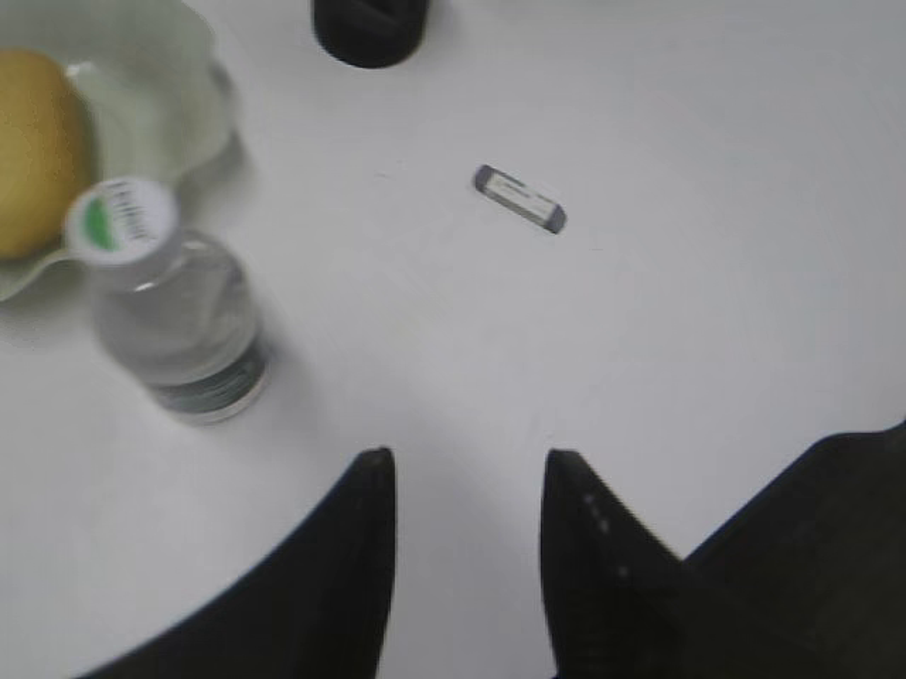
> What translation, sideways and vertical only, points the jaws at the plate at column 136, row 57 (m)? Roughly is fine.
left: 0.19 meters, up: 0.07 meters
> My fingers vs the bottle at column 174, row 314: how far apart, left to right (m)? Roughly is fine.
left: 0.10 meters
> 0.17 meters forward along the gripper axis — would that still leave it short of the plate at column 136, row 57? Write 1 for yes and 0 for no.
1
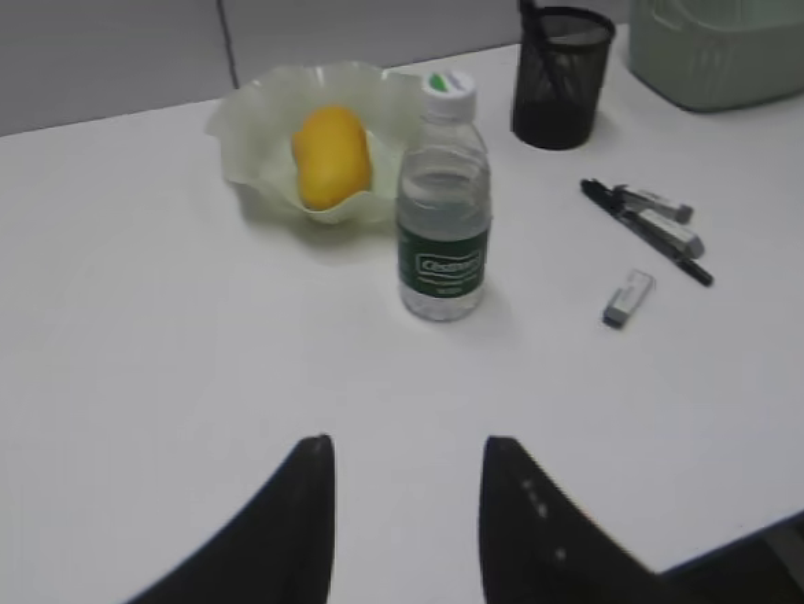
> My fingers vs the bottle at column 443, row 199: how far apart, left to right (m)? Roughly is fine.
right: 0.03 meters
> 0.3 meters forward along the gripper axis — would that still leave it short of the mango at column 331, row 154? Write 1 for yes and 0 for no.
1
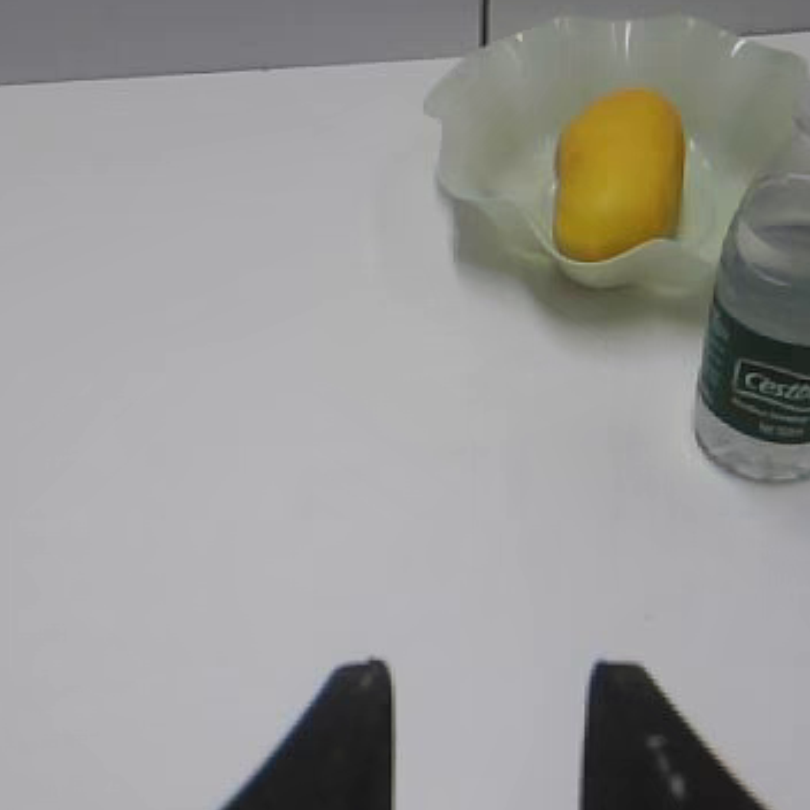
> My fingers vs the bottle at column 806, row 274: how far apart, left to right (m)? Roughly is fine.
right: 0.11 meters
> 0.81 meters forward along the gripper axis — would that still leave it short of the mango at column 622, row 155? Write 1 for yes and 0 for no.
0
